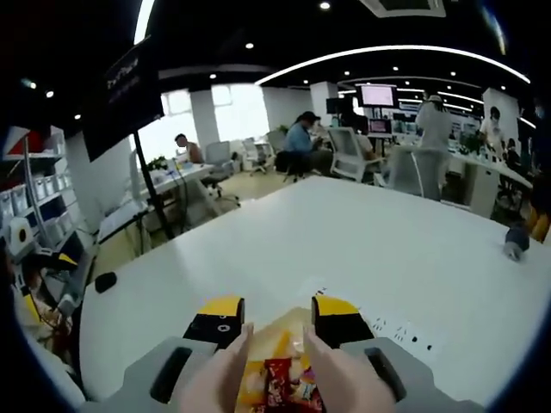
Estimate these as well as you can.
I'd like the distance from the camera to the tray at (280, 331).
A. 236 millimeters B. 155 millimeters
A. 236 millimeters
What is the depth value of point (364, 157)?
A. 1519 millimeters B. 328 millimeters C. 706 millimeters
A. 1519 millimeters
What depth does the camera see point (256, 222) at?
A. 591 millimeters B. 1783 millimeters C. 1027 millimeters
A. 591 millimeters
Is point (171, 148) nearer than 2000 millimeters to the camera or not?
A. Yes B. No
B. No
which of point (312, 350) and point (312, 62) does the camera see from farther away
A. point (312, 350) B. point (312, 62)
B. point (312, 62)
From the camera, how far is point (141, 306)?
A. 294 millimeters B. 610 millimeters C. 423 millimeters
A. 294 millimeters
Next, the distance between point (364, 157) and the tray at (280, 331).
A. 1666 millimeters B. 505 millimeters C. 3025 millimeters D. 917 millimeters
A. 1666 millimeters
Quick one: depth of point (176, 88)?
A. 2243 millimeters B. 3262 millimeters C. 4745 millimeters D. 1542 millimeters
B. 3262 millimeters
